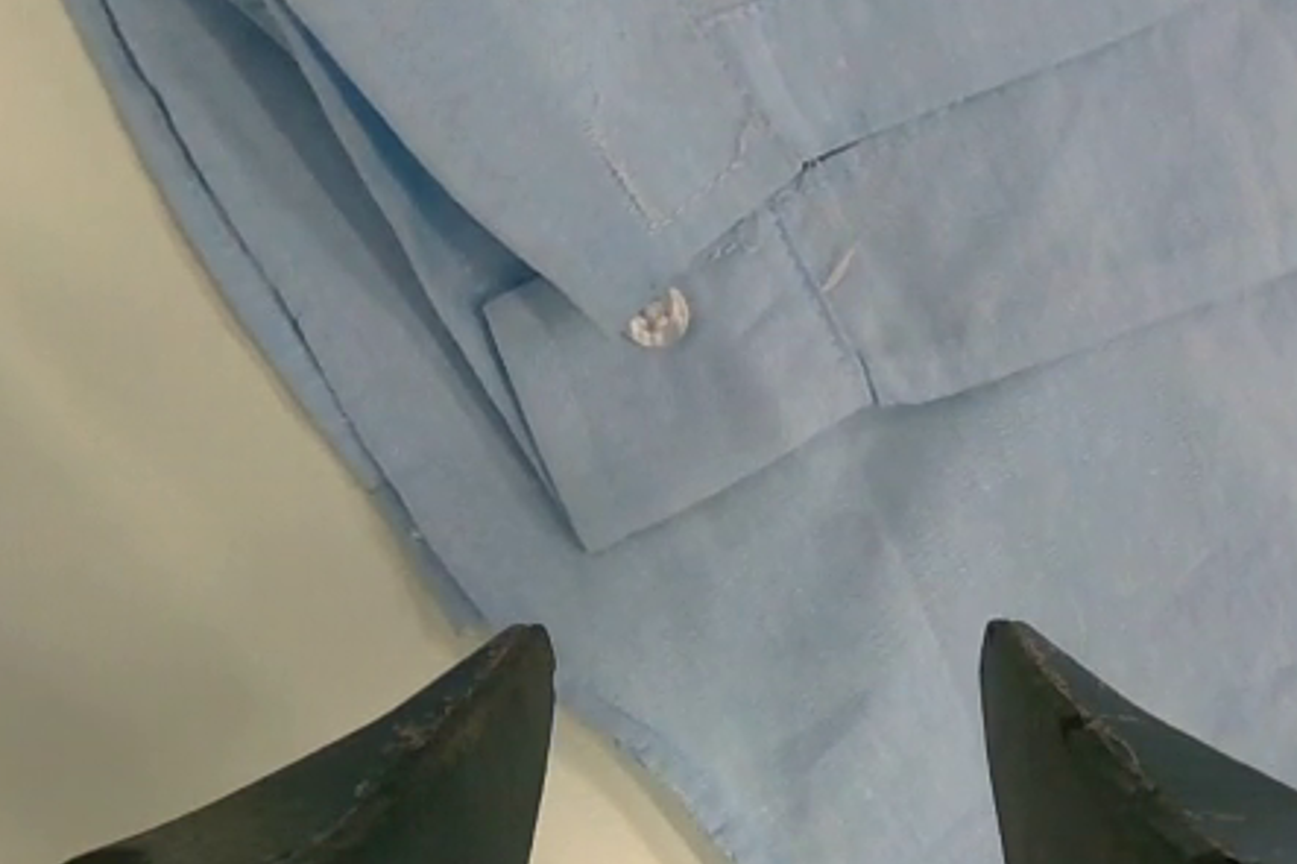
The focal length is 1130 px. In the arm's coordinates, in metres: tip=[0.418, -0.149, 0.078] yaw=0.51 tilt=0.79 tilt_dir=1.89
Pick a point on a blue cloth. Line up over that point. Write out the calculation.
Blue cloth: at (1166, 206)
Spot straight below the gripper: (698, 567)
Offset right in the picture ≈ 0.088 m
Offset up in the picture ≈ 0.064 m
Picture right, in the arm's axes = (cos(yaw), sin(yaw)) = (cos(0.51), sin(0.51)) = (0.873, 0.488)
Picture up, in the arm's axes = (-sin(yaw), cos(yaw)) = (-0.488, 0.873)
Move = offset right * picture right + offset up * picture up = 0.088 * (0.873, 0.488) + 0.064 * (-0.488, 0.873) = (0.046, 0.099) m
Goal = tip + move = (0.418, -0.149) + (0.046, 0.099) = (0.464, -0.050) m
Distance to move = sqrt(0.046^2 + 0.099^2) = 0.109 m
Lined up to begin with (within 0.02 m)? 0.109 >= 0.02, so no
